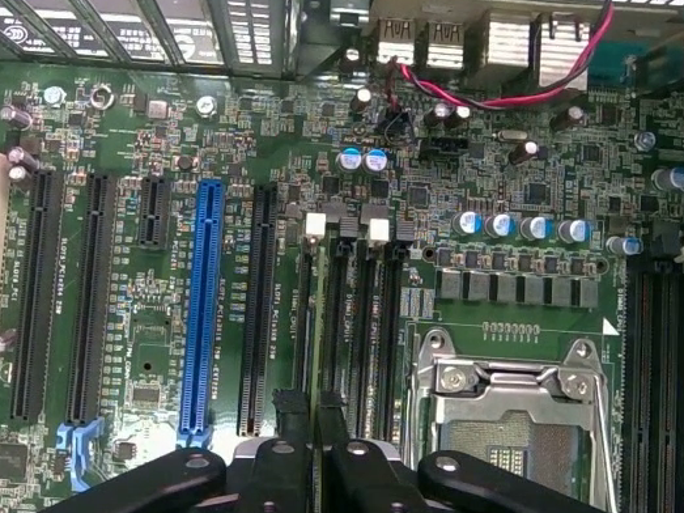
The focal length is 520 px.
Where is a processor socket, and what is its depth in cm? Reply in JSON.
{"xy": [530, 419], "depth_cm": 18.7}
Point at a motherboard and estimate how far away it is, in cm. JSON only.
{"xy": [168, 250], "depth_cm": 19.4}
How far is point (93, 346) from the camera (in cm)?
18.9
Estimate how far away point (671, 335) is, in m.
0.192
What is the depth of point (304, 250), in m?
0.193
